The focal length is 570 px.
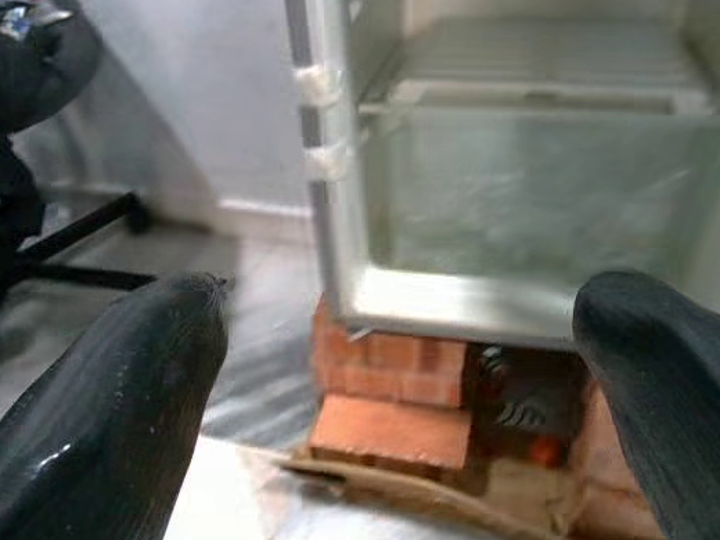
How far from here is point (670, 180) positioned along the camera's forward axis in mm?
589

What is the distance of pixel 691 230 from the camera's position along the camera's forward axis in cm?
61.7

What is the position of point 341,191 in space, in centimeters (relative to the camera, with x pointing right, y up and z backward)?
(-2.0, 8.3, -60.2)

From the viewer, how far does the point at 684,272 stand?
0.642 m

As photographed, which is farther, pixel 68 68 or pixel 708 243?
pixel 68 68

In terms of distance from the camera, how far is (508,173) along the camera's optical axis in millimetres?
634

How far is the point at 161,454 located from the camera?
7.5 centimetres

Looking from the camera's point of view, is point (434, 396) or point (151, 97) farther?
point (151, 97)

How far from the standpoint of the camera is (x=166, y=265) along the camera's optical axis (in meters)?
1.225

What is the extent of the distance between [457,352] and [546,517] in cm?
24.1

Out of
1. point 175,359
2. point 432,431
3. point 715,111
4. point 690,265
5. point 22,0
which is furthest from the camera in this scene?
point 22,0

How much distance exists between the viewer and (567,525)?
680 millimetres

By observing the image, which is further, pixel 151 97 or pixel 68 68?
pixel 151 97

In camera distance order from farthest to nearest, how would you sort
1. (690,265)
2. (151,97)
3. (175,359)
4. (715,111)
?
(151,97)
(690,265)
(715,111)
(175,359)

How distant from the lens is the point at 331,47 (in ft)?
1.688

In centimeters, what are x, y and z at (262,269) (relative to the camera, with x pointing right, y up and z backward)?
(-20.3, 0.1, -118.3)

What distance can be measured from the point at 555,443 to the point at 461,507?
174mm

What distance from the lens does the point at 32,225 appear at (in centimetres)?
82.2

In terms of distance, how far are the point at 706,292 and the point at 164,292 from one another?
2.087 ft

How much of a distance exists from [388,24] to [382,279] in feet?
1.061

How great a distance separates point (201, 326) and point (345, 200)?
0.538 meters

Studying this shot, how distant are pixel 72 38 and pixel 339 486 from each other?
32.61 inches

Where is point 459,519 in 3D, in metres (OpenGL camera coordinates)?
(0.129, -0.327, -0.732)
